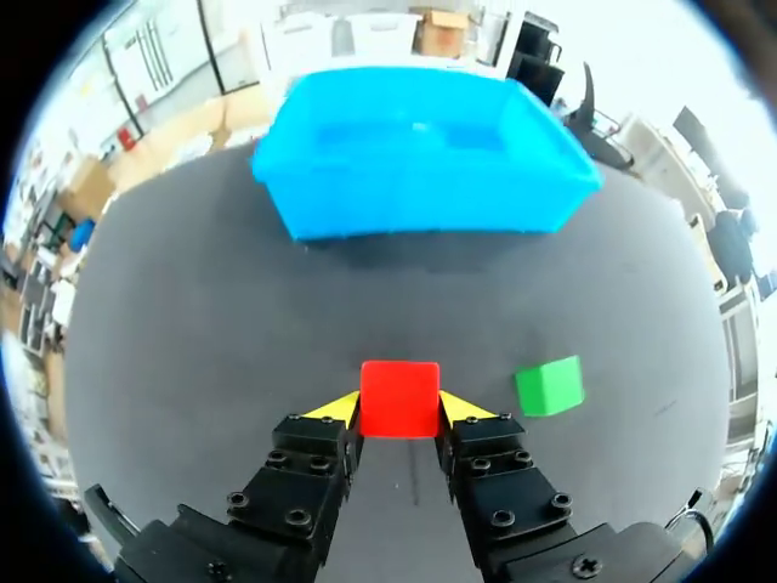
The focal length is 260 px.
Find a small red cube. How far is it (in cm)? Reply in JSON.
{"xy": [398, 398], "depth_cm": 10.2}
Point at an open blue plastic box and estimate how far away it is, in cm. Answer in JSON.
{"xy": [419, 153], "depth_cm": 11.5}
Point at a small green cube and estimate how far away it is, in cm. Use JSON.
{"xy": [549, 385], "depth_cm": 11.8}
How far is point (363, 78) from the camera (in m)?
0.179
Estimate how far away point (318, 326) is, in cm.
15.1
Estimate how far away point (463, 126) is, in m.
0.239
